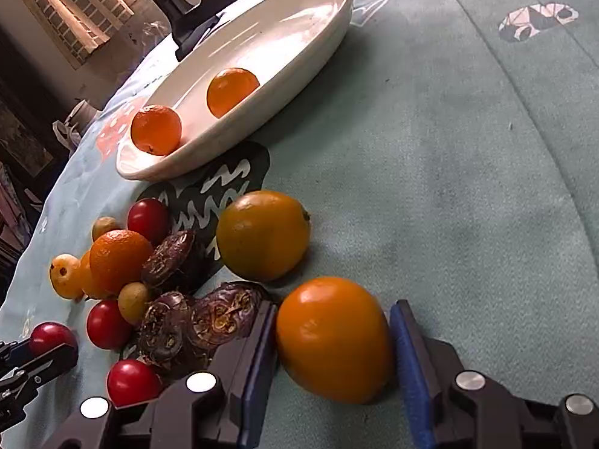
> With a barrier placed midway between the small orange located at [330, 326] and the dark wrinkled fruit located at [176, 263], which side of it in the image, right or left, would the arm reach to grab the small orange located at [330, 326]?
right
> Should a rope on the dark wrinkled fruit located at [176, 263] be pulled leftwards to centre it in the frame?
no
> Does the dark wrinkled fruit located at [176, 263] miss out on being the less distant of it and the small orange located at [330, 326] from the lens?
yes
